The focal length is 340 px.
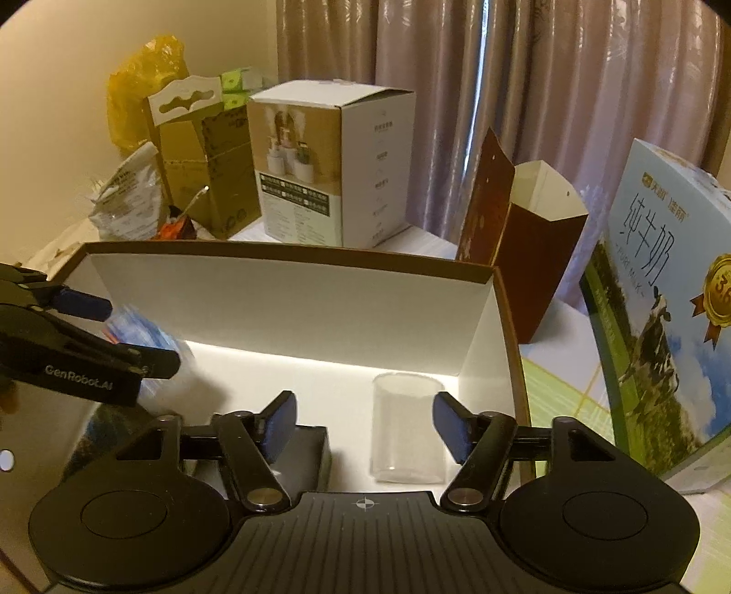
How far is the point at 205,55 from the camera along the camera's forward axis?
109.9cm

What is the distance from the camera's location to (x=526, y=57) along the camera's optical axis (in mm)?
740

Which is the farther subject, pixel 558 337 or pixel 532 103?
pixel 532 103

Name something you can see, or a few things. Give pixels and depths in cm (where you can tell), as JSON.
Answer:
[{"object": "yellow bag", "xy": [142, 87], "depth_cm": 84.3}, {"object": "sky-blue milk box", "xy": [663, 297]}, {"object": "cup", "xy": [408, 434], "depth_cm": 24.4}]

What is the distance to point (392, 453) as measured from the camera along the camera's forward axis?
234mm

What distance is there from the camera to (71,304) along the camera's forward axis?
7.21 inches

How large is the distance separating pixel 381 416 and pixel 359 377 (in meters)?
0.040

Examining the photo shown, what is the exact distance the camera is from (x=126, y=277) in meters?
0.248

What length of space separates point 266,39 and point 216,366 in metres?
1.792

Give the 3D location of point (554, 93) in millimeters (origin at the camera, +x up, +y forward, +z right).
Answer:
(679, 759, 578)

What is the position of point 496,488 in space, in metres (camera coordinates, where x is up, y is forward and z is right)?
(-0.036, 0.061, 0.028)

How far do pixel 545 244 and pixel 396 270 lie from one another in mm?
113

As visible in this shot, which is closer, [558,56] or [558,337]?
[558,337]

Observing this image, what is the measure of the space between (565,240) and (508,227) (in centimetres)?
5.0

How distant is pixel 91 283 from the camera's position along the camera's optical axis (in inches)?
9.59

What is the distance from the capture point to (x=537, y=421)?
250 mm

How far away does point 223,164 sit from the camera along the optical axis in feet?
2.884

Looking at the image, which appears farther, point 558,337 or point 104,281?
point 558,337
